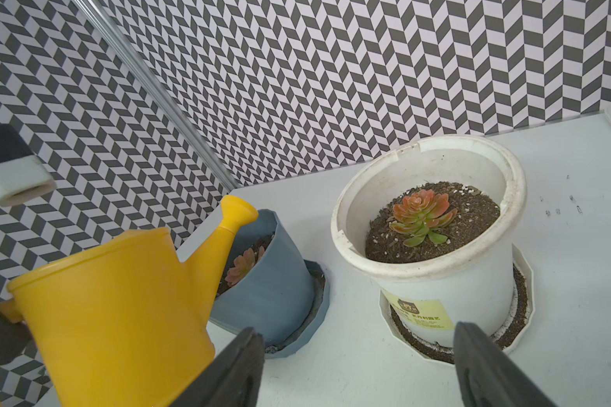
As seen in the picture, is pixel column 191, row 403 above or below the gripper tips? In the picture, pixel column 191, row 403 is below the gripper tips.
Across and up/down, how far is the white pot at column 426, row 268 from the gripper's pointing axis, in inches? The sideways and vertical offset from the gripper's axis to the white pot at column 426, row 268 is 2.2 inches to the right and 1.5 inches down.
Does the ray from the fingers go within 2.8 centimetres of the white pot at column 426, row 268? nope
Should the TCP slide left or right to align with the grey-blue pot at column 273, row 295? Left.
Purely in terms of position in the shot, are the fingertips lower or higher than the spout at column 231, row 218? In the shot, the fingertips appear lower than the spout at column 231, row 218.
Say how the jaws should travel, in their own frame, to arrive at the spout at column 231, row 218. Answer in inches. Using the gripper's own axes, the move from the fingertips to the spout at column 231, row 218 is 4.9 inches to the left, 3.0 inches down and 7.1 inches forward.
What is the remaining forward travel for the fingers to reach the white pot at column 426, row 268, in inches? Approximately 2.8 inches.
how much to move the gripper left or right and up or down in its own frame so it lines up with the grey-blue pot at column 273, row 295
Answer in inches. Go 3.1 inches to the left and 6.1 inches down.
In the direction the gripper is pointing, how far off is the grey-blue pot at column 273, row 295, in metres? Roughly 0.152 metres ahead of the tips.
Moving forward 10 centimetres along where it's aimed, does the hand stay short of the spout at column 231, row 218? yep
